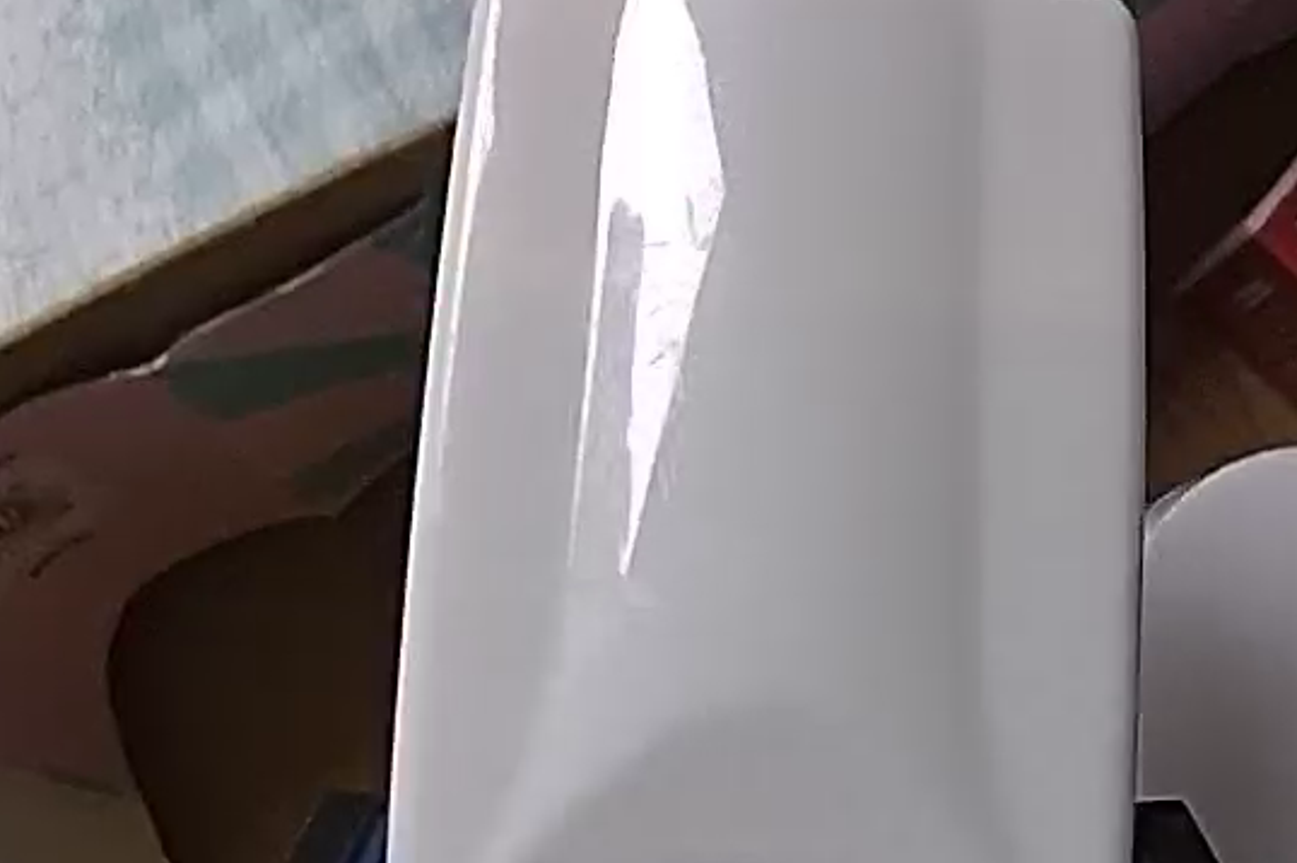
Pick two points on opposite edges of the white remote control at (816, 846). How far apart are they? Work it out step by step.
Actual span: about 5.4 cm
Opposite edges: (386, 829), (1128, 860)
Apparent span = sqrt((1128 - 386)^2 + (860 - 829)^2) = 743 px
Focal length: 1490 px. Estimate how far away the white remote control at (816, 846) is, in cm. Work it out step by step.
Distance = focal length * actual span / apparent span = 1490 * 5.4 / 743 = 10.8 cm
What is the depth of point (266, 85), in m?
0.283
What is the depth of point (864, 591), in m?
0.105
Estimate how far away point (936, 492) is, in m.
0.107
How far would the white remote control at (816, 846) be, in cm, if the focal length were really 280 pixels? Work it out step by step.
Distance = focal length * actual span / apparent span = 280 * 5.4 / 743 = 2.0 cm
